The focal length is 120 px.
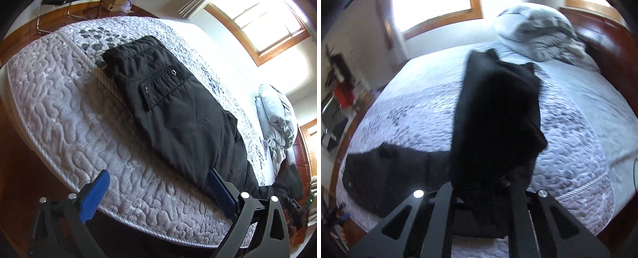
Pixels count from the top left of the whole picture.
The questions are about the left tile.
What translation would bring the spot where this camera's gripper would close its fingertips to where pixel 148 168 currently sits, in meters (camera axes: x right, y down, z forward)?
(-0.015, 0.018, 0.059)

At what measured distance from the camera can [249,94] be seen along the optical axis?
105.4 centimetres

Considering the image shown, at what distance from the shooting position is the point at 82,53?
0.173m

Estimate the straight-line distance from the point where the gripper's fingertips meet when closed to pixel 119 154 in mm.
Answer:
70

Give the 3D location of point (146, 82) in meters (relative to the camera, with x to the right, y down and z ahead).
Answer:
(-0.020, -0.085, 0.185)

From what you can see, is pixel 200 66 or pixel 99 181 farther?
pixel 200 66

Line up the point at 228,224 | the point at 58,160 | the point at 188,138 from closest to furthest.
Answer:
1. the point at 58,160
2. the point at 188,138
3. the point at 228,224

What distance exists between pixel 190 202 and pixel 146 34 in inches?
20.85

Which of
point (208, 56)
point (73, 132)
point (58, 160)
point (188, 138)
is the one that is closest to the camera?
point (58, 160)

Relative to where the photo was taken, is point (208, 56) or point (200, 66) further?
point (208, 56)

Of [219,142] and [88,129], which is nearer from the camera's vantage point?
[88,129]

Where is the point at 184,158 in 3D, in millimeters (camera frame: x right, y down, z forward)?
(43, 39, 195)

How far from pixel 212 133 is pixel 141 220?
21.6 centimetres

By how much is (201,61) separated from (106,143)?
24.86 inches

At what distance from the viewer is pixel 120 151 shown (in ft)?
0.569

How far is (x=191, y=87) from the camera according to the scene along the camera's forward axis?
238mm

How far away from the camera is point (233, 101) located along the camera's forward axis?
23.58 inches

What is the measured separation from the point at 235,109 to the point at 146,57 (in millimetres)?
589

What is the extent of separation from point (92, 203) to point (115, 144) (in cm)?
11.1

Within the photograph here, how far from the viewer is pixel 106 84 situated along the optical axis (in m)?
0.192

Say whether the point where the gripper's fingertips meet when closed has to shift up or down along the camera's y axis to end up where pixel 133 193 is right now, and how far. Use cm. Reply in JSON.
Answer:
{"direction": "down", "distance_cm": 5.1}

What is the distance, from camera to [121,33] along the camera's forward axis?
25.6 centimetres

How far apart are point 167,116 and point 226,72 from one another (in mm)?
947

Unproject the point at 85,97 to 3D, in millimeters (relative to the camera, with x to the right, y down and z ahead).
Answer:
(-116, -60, 164)

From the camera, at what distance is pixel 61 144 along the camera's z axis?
126 mm

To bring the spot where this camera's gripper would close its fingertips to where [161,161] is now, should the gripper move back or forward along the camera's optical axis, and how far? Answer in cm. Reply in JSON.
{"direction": "forward", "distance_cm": 7.5}

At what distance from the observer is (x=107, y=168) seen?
0.155 m
